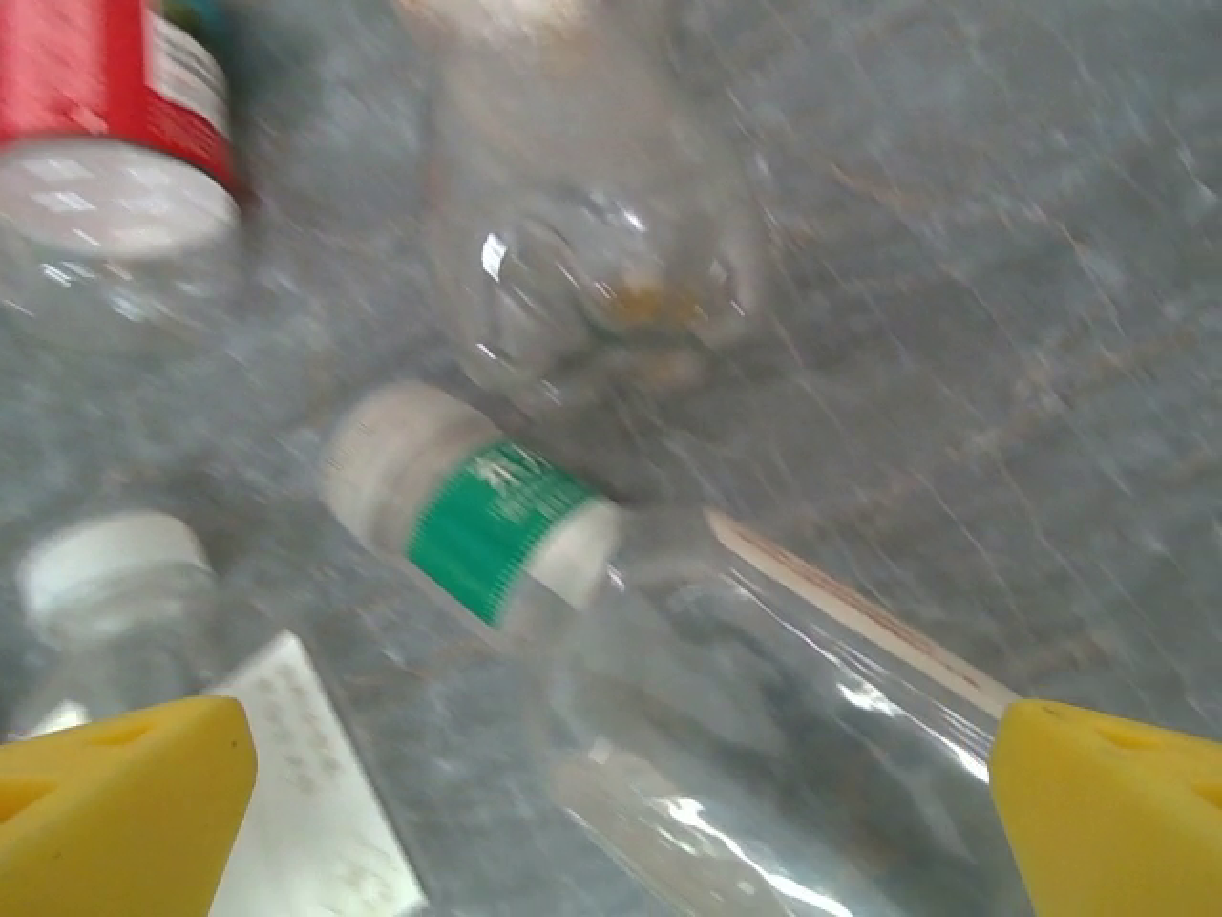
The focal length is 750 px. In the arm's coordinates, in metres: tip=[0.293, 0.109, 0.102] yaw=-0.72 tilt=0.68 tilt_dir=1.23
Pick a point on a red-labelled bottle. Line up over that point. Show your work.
Red-labelled bottle: pixel (115, 96)
Spot straight below the gripper: (730, 660)
Error right in the image ≈ -0.150 m
Error up in the image ≈ 0.145 m
Image right, in the arm's axes = (cos(yaw), sin(yaw)) = (cos(-0.72), sin(-0.72)) = (0.752, -0.659)
Image up, in the arm's axes = (-sin(yaw), cos(yaw)) = (0.659, 0.752)
Move = error right × image right + error up × image up = -0.150 × (0.752, -0.659) + 0.145 × (0.659, 0.752) = (-0.017, 0.208) m
Target = tip + move = (0.293, 0.109) + (-0.017, 0.208) = (0.276, 0.317) m
Length of the move = √((-0.017)² + 0.208²) = 0.209 m
Lined up before moving (within 0.02 m)? 0.209 ≥ 0.02, so no
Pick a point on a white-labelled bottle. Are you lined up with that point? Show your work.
White-labelled bottle: pixel (115, 593)
Spot straight below the gripper: (730, 660)
Error right in the image ≈ -0.152 m
Error up in the image ≈ 0.016 m
Image right, in the arm's axes = (cos(yaw), sin(yaw)) = (cos(-0.72), sin(-0.72)) = (0.752, -0.659)
Image up, in the arm's axes = (-sin(yaw), cos(yaw)) = (0.659, 0.752)
Move = error right × image right + error up × image up = -0.152 × (0.752, -0.659) + 0.016 × (0.659, 0.752) = (-0.104, 0.112) m
Target = tip + move = (0.293, 0.109) + (-0.104, 0.112) = (0.189, 0.221) m
Length of the move = √((-0.104)² + 0.112²) = 0.153 m
Lined up (within 0.02 m)? 0.153 ≥ 0.02, so no
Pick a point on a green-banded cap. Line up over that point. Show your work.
Green-banded cap: pixel (478, 507)
Spot straight below the gripper: (730, 660)
Error right in the image ≈ -0.044 m
Error up in the image ≈ 0.033 m
Image right, in the arm's axes = (cos(yaw), sin(yaw)) = (cos(-0.72), sin(-0.72)) = (0.752, -0.659)
Image up, in the arm's axes = (-sin(yaw), cos(yaw)) = (0.659, 0.752)
Move = error right × image right + error up × image up = -0.044 × (0.752, -0.659) + 0.033 × (0.659, 0.752) = (-0.011, 0.054) m
Target = tip + move = (0.293, 0.109) + (-0.011, 0.054) = (0.282, 0.163) m
Length of the move = √((-0.011)² + 0.054²) = 0.055 m
Lined up before moving (within 0.02 m)? 0.055 ≥ 0.02, so no
